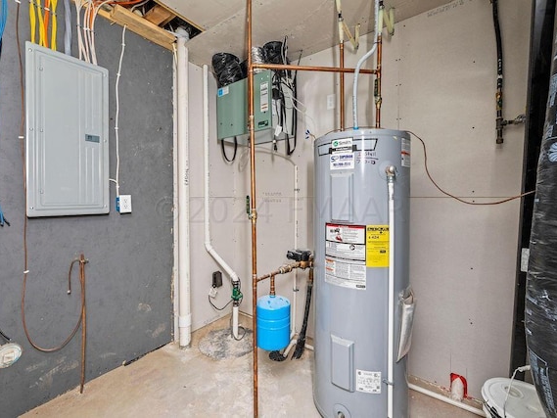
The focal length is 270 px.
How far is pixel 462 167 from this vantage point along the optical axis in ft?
5.01

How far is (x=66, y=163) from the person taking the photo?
1533 mm

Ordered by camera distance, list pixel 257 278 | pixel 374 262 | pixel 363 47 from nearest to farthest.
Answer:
pixel 374 262, pixel 257 278, pixel 363 47

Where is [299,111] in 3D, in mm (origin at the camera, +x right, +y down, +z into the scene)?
(165, -782, 2177)

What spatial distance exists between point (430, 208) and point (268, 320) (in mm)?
1164

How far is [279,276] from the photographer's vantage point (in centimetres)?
234

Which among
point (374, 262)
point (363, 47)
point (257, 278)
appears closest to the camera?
point (374, 262)

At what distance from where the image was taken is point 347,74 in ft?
6.38

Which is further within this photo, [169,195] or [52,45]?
[169,195]

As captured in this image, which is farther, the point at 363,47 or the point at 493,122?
the point at 363,47

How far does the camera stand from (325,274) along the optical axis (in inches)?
55.3

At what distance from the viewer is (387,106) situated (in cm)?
177

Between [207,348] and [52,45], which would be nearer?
[52,45]

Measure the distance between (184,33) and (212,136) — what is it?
30.9 inches

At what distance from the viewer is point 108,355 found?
1.81 m

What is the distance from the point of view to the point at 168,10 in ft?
5.89

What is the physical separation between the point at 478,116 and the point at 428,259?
2.81ft

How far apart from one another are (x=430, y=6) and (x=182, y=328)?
2.71 meters

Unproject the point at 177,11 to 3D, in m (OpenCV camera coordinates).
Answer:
(-0.66, -1.30, 1.79)

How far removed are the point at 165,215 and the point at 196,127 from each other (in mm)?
777

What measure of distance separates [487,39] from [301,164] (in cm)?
132

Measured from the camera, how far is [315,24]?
1.79m

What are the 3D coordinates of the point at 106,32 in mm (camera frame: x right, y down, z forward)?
(-1091, -1116, 1732)
